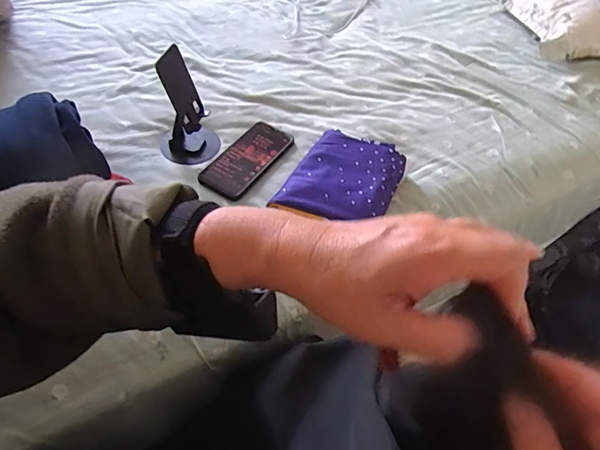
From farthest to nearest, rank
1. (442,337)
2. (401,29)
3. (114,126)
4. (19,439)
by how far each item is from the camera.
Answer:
(401,29) > (114,126) > (19,439) > (442,337)

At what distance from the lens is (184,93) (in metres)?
0.66

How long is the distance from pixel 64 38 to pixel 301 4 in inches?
21.44

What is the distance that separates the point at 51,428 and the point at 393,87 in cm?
77.5

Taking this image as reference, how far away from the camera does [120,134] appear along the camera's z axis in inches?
28.54

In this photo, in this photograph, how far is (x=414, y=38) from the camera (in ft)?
3.34

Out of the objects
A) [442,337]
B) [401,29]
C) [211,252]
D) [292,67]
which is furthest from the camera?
[401,29]

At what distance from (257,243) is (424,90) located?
74.9 centimetres

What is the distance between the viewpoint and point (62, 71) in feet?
2.75

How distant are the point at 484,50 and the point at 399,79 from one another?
260 mm

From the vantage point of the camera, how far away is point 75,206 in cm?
25.7

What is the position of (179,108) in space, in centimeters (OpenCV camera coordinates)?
(-18.3, -17.8, 67.8)

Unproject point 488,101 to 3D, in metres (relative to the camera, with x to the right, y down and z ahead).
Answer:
(0.372, -0.244, 0.859)

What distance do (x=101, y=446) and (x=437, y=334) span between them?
1.562ft

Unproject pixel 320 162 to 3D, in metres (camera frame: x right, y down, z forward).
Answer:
(0.032, -0.096, 0.684)

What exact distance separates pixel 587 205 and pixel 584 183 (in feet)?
0.30

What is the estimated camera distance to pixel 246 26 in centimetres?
101.0

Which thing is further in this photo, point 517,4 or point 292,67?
point 517,4

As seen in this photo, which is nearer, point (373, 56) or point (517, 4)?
point (373, 56)

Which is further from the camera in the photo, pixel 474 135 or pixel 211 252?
pixel 474 135

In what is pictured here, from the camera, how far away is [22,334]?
26.3 centimetres

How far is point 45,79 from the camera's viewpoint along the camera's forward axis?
82.0 centimetres

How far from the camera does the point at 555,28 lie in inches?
38.33
